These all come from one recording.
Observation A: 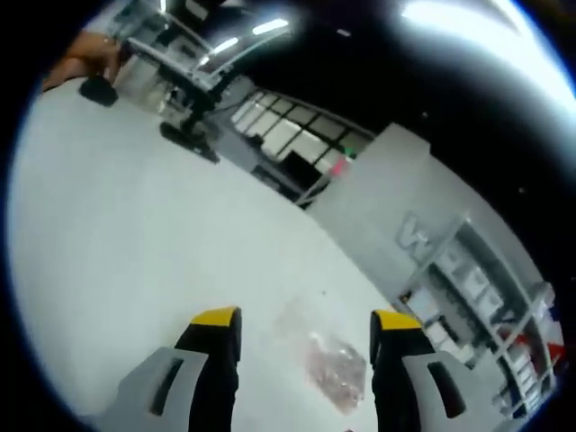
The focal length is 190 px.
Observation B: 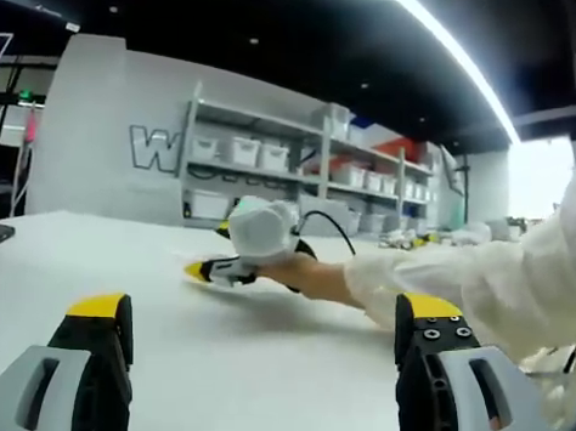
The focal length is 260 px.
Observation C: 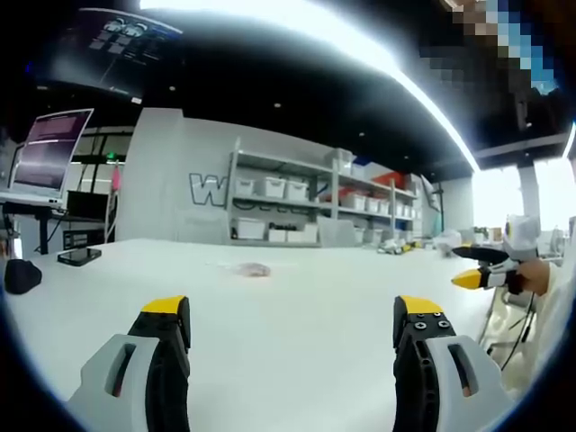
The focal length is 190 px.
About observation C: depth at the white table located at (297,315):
25 centimeters.
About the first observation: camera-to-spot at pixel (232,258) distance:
21 centimeters.
